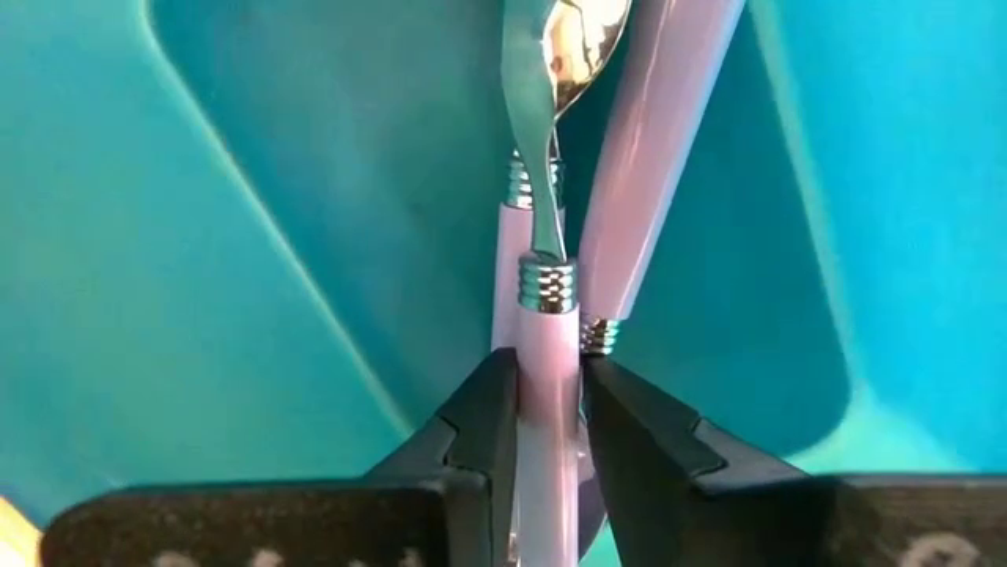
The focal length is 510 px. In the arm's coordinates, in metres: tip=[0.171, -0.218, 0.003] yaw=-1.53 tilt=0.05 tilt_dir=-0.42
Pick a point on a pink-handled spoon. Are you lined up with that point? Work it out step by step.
Pink-handled spoon: at (542, 340)
Going straight down, the gripper lands at: (562, 369)
Error right in the picture ≈ -0.005 m
Error up in the picture ≈ 0.011 m
Picture right, in the arm's axes = (cos(yaw), sin(yaw)) = (cos(-1.53), sin(-1.53)) = (0.041, -0.999)
Picture up, in the arm's axes = (-sin(yaw), cos(yaw)) = (0.999, 0.041)
Move = error right * picture right + error up * picture up = -0.005 * (0.041, -0.999) + 0.011 * (0.999, 0.041) = (0.011, 0.005) m
New position = tip + move = (0.171, -0.218) + (0.011, 0.005) = (0.182, -0.213) m
Length of the move = sqrt(0.011^2 + 0.005^2) = 0.012 m
Lined up (within 0.02 m)? 0.012 < 0.02, so yes
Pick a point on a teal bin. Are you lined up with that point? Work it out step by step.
Teal bin: at (236, 237)
Going straight down, the gripper lands at: (562, 369)
Error right in the picture ≈ -0.071 m
Error up in the picture ≈ 0.027 m
Picture right, in the arm's axes = (cos(yaw), sin(yaw)) = (cos(-1.53), sin(-1.53)) = (0.041, -0.999)
Picture up, in the arm's axes = (-sin(yaw), cos(yaw)) = (0.999, 0.041)
Move = error right * picture right + error up * picture up = -0.071 * (0.041, -0.999) + 0.027 * (0.999, 0.041) = (0.024, 0.072) m
New position = tip + move = (0.171, -0.218) + (0.024, 0.072) = (0.195, -0.146) m
Length of the move = sqrt(0.024^2 + 0.072^2) = 0.076 m
Lined up (within 0.02 m)? 0.076 >= 0.02, so no
